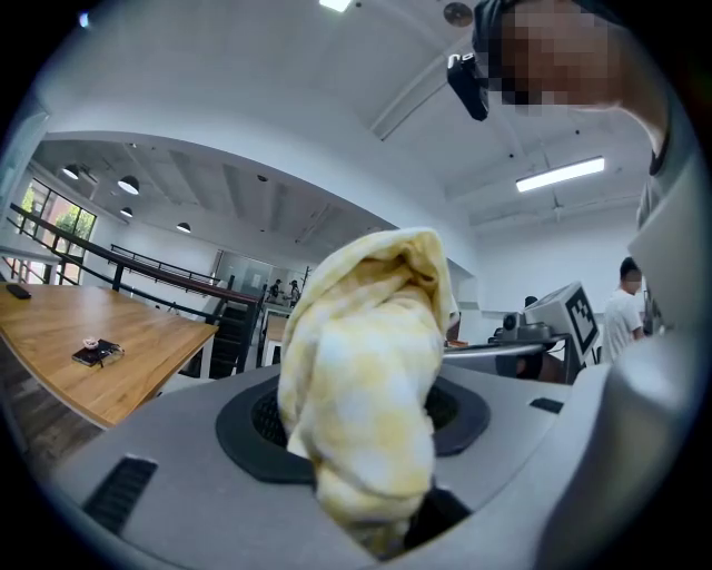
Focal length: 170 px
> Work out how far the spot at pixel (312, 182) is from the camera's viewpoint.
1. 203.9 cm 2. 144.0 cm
2
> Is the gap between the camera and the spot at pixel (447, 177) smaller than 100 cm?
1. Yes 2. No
2
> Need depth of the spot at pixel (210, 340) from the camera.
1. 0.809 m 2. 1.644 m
1
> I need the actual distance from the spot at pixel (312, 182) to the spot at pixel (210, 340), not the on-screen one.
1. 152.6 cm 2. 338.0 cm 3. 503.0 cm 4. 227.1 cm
1
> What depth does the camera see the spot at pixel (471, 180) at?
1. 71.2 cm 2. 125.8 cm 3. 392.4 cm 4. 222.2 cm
4
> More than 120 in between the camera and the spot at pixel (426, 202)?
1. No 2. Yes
1
